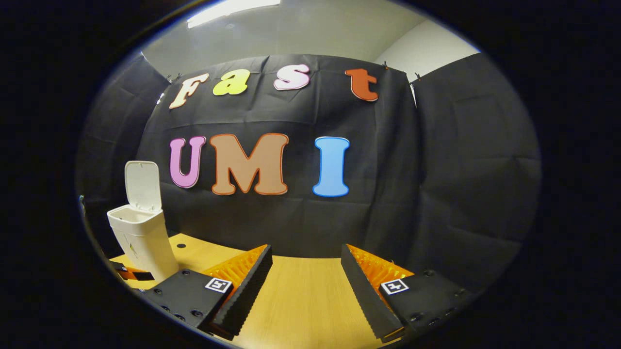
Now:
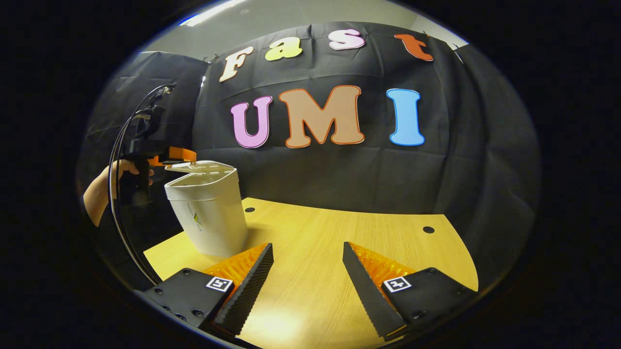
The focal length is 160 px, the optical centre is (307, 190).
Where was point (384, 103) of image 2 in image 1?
[312, 152]
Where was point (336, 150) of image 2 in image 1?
[261, 199]
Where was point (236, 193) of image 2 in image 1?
[164, 232]
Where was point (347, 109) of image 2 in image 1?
[272, 159]
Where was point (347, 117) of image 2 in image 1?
[271, 167]
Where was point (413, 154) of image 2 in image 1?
[336, 205]
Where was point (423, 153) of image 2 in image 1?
[346, 203]
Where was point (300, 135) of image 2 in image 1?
[225, 182]
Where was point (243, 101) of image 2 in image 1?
[181, 136]
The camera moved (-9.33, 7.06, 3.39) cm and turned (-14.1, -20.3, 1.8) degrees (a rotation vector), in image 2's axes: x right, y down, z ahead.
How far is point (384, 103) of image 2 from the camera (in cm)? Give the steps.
Match in image 1: (312, 152)
Lens distortion: too large to triangulate
Estimated depth ≈ 49.9 cm
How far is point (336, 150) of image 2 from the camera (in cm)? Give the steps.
Match in image 1: (261, 199)
Lens distortion: too large to triangulate
Estimated depth ≈ 64.9 cm
